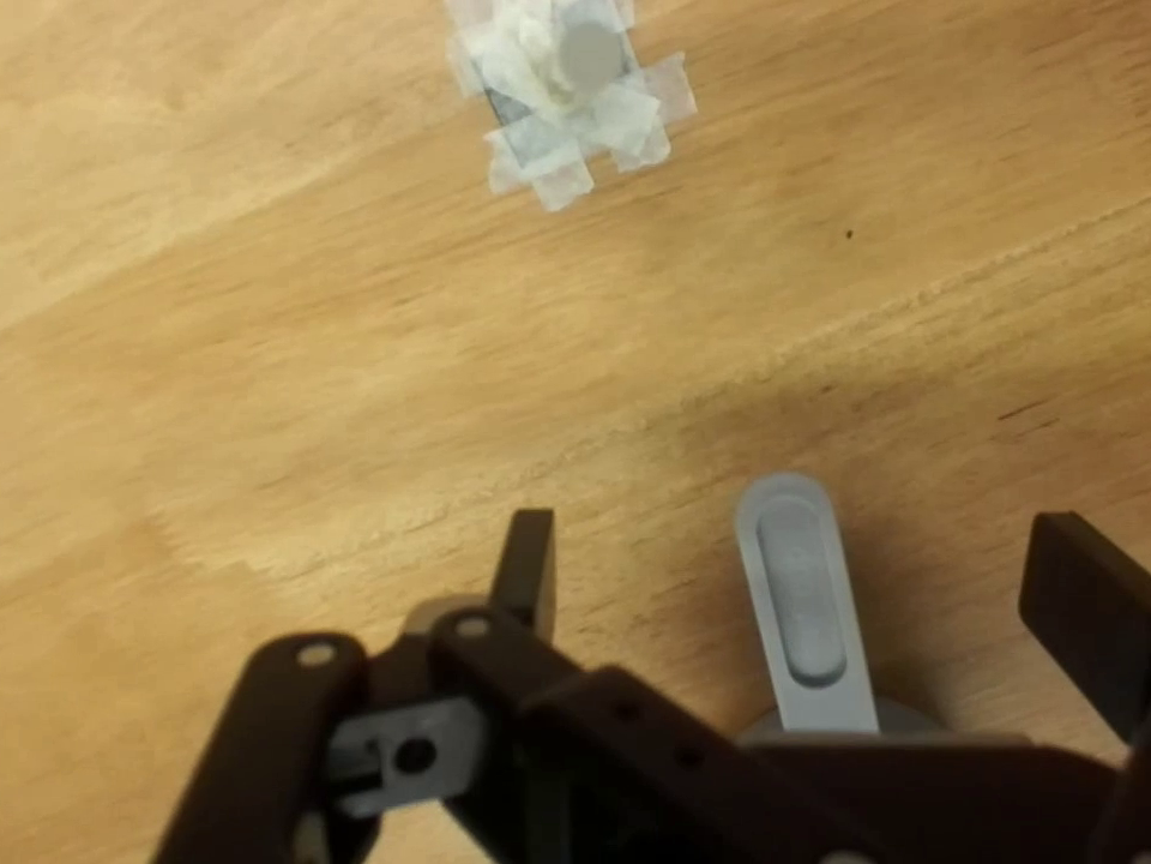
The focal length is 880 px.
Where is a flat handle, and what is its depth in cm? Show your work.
Pixel: (805, 601)
Edge pixels: (756, 619), (853, 596)
Apparent size = √((853 - 756)² + (619 - 596)²) = 100 px
Physical size ≈ 1.9 cm
Depth = focal length · physical size / apparent size = 880 · 1.9 / 100 = 16.7 cm
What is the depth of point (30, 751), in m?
0.262
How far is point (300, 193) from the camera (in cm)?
19.9
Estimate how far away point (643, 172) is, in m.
0.195
